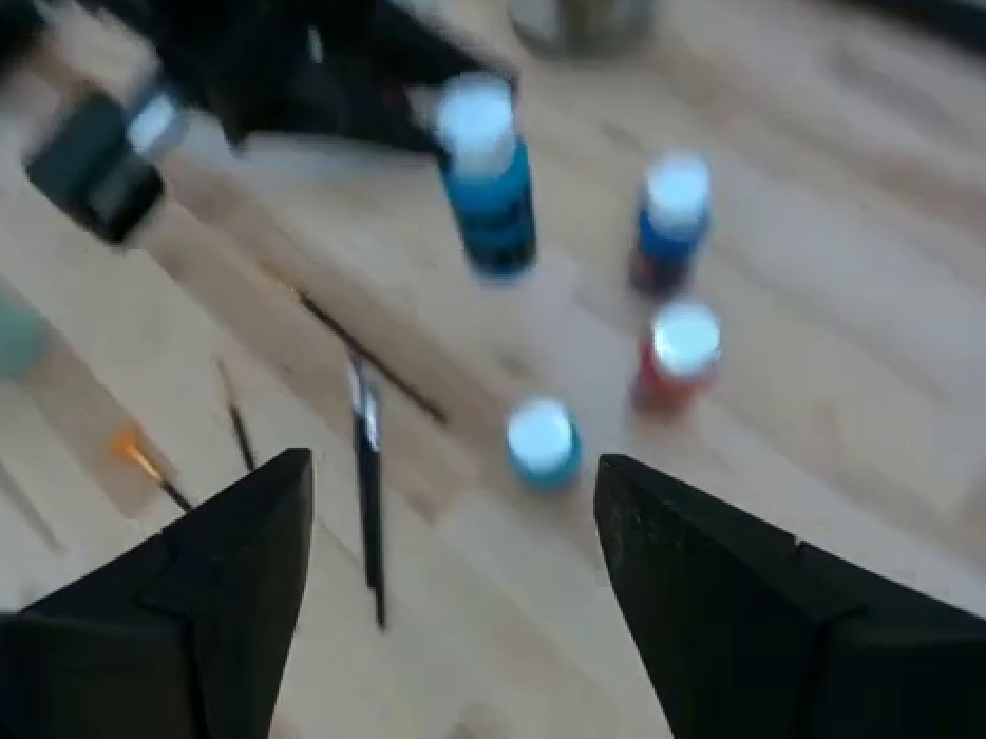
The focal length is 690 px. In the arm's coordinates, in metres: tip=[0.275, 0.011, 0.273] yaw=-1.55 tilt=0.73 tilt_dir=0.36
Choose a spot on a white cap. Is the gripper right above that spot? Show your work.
White cap: pixel (676, 176)
Spot straight below the gripper: (561, 556)
Offset right in the image ≈ 0.068 m
Offset up in the image ≈ 0.162 m
Image right, in the arm's axes = (cos(yaw), sin(yaw)) = (cos(-1.55), sin(-1.55)) = (0.021, -1.000)
Image up, in the arm's axes = (-sin(yaw), cos(yaw)) = (1.000, 0.021)
Move = offset right * image right + offset up * image up = 0.068 * (0.021, -1.000) + 0.162 * (1.000, 0.021) = (0.163, -0.065) m
Goal = tip + move = (0.275, 0.011) + (0.163, -0.065) = (0.438, -0.054) m
Length of the move = sqrt(0.163^2 + (-0.065)^2) = 0.175 m
Lined up (within 0.02 m)? 0.175 >= 0.02, so no
